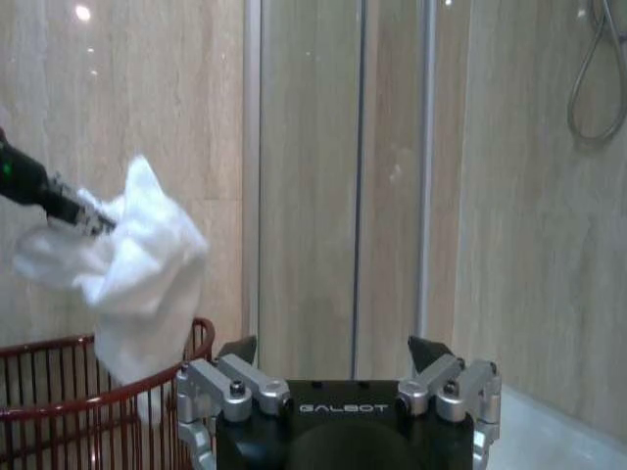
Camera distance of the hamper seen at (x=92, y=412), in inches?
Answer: 18.1 in, roughly.
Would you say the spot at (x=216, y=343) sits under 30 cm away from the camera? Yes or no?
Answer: no
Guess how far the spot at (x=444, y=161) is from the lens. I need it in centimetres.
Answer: Estimated at 111.8 cm.
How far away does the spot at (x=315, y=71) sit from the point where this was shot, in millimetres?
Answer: Roughly 534 mm.
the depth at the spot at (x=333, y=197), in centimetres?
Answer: Approximately 49.8 cm.
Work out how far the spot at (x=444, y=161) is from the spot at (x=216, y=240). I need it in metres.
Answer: 0.804 m
